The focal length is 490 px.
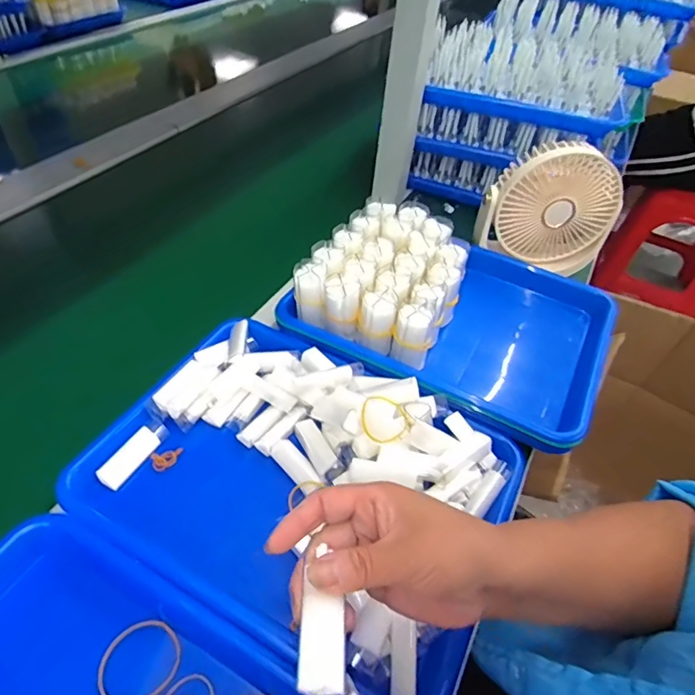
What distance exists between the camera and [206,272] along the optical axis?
730mm

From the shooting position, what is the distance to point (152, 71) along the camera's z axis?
1.954 meters

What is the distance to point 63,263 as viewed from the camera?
69.1 centimetres

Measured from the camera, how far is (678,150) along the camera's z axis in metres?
1.485

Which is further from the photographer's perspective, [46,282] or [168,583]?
[46,282]

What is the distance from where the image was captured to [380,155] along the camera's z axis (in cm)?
70.3

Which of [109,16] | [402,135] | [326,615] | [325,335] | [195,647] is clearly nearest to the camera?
[326,615]

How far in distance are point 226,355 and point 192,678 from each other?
0.870ft

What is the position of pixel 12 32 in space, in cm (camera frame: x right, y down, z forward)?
(-70.4, -66.1, 103.6)

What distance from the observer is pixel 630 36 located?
2.701 ft

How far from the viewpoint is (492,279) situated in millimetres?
611

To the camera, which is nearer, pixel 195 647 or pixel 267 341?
pixel 195 647

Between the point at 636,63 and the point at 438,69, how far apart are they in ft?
1.285

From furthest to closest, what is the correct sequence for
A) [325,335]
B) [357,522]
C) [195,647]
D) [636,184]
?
1. [636,184]
2. [325,335]
3. [195,647]
4. [357,522]

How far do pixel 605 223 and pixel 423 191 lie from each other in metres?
0.274

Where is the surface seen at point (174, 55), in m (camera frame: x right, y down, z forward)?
(-0.693, -1.165, 1.970)

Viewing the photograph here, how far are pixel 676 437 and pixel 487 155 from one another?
0.593 m

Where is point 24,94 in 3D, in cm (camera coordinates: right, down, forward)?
(-72.0, -56.4, 109.8)

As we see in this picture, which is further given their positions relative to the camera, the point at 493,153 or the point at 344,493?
the point at 493,153

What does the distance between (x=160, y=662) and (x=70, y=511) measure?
0.130 meters

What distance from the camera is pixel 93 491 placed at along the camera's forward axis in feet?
1.320

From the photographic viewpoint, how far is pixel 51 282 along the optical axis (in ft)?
2.262

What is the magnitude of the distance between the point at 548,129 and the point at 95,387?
2.411 feet
